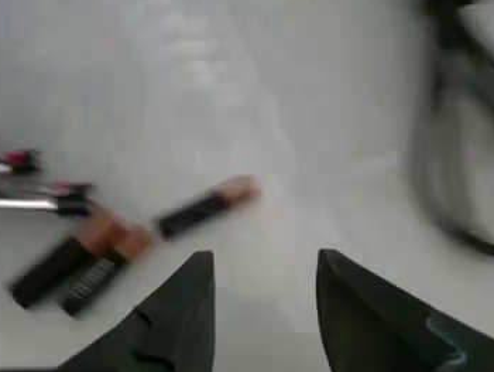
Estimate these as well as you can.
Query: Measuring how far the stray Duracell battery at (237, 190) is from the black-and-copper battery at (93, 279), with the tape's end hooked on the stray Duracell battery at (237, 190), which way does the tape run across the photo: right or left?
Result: left
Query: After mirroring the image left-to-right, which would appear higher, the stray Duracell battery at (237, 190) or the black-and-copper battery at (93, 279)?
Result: the stray Duracell battery
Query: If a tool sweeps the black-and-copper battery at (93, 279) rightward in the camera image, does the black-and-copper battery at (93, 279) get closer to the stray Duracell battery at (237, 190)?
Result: yes
